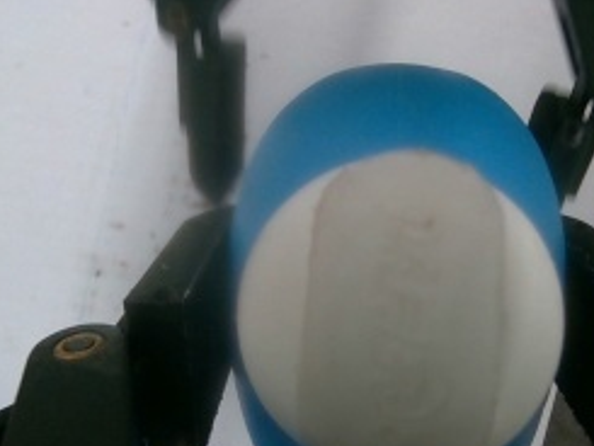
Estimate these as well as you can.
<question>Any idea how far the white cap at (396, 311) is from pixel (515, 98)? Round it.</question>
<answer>29 cm</answer>
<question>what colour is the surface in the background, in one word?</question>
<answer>white</answer>
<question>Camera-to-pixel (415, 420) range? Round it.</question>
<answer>7 cm</answer>
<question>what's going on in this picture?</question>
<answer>a blue and white rounded object sits between the black jaws of a gripper, with a pale surface behind it.</answer>
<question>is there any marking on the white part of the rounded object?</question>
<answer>yes, a wide greyish band runs down the middle of it.</answer>
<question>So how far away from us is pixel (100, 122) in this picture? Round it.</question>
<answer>33 cm</answer>
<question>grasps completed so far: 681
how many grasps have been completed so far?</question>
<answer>681 grasps</answer>
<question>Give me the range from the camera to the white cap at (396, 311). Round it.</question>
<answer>7 cm</answer>
